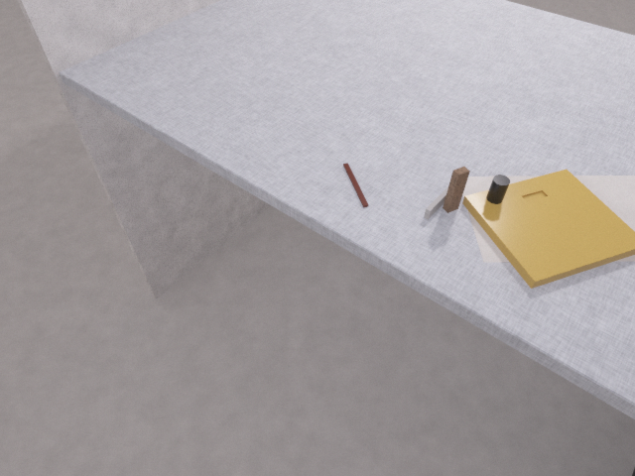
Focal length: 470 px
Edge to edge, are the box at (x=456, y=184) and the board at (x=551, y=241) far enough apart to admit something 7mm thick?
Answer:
yes
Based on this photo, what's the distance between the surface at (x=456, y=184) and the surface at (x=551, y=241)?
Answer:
169mm
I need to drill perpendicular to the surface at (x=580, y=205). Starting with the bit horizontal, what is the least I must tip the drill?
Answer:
90 deg
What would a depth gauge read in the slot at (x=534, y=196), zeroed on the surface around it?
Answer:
4mm
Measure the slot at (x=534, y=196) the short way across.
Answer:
15mm
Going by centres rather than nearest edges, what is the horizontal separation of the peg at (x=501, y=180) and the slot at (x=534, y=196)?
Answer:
71mm
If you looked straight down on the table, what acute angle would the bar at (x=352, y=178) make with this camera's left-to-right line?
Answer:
75 deg
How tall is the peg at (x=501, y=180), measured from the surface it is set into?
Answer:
42mm
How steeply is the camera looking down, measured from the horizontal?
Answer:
48 deg
